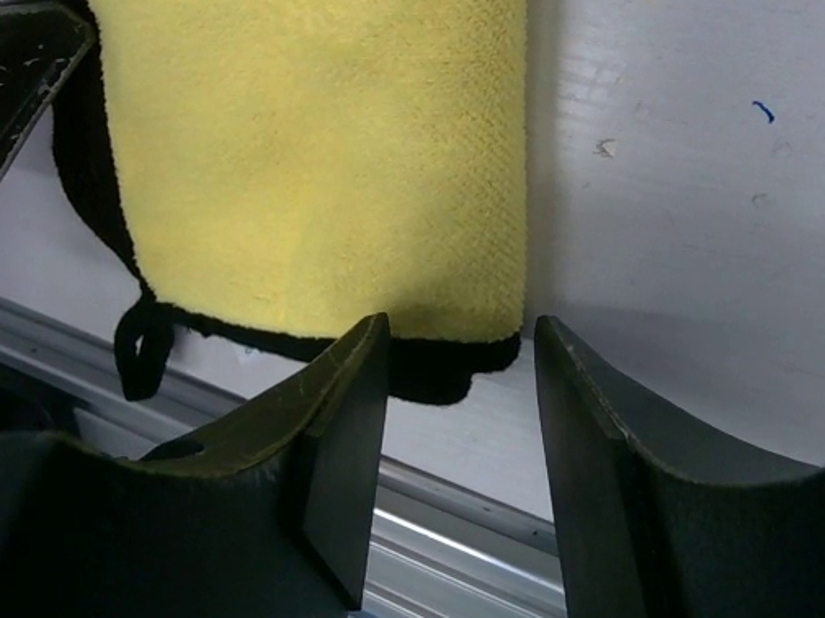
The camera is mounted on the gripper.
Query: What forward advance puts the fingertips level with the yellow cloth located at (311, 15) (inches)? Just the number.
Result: 1.7
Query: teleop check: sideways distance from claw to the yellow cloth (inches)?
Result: 1.3 to the left
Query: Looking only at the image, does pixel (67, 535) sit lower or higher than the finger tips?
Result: lower
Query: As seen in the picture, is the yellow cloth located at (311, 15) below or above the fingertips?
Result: above
